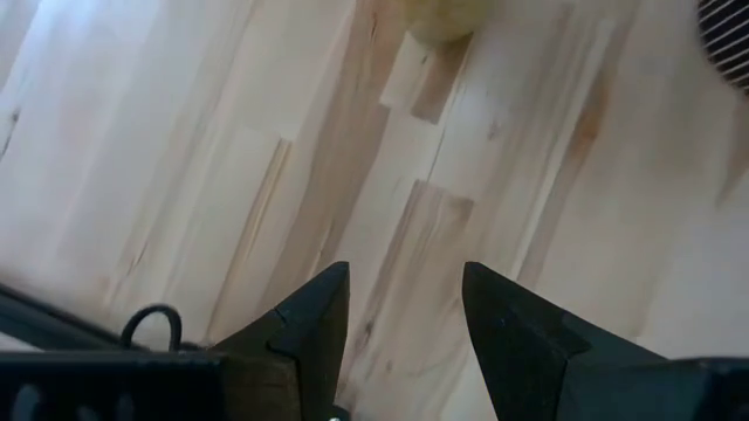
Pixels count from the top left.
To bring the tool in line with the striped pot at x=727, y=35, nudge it right.
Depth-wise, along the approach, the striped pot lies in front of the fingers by 0.167 m.
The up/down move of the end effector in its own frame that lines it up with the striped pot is 0.080 m up.
